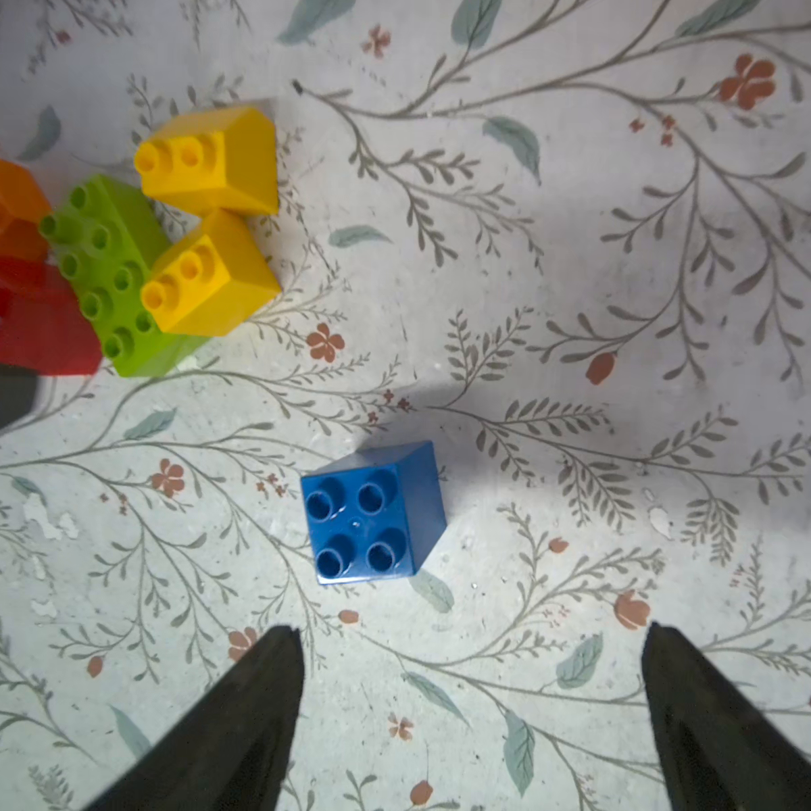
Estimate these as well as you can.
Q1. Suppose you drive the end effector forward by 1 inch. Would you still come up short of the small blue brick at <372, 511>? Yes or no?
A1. Yes.

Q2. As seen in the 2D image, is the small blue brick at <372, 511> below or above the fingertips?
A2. The small blue brick at <372, 511> appears above the fingertips in the 2D image.

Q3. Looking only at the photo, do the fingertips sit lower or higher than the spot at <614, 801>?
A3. In the photo, the fingertips appear higher than the spot at <614, 801>.

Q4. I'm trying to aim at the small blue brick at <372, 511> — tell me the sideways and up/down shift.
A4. Shift 1.2 inches left and 0.1 inches up.

